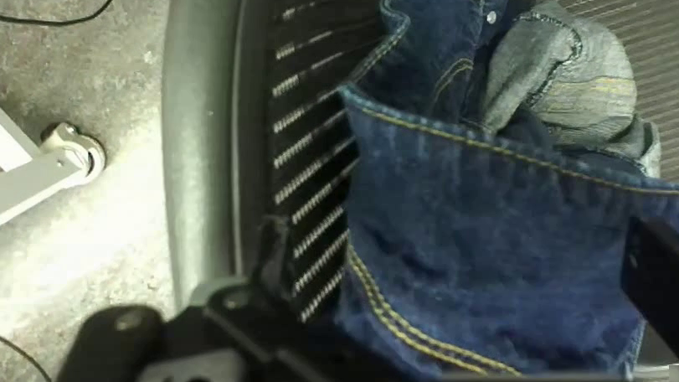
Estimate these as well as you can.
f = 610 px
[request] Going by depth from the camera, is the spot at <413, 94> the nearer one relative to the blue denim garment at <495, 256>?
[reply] No
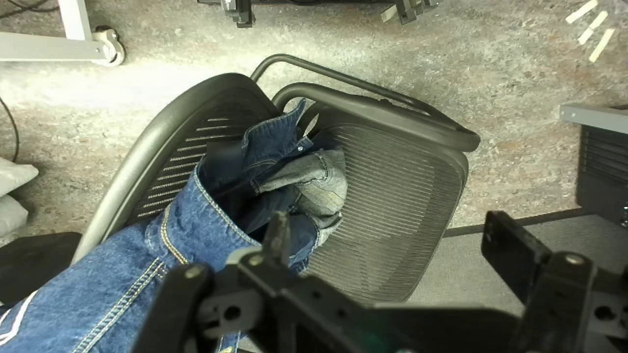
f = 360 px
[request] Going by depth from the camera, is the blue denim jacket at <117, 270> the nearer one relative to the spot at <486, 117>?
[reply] Yes
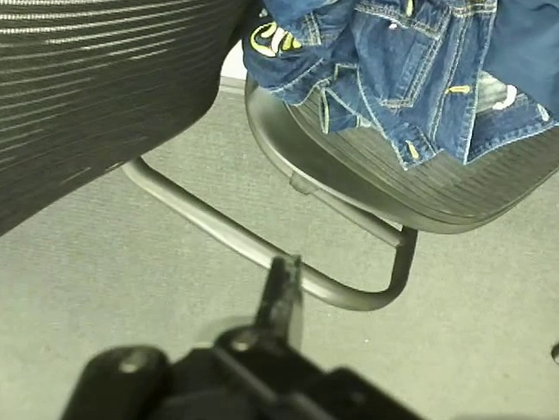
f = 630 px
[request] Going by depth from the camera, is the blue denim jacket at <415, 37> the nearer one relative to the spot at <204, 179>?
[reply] Yes
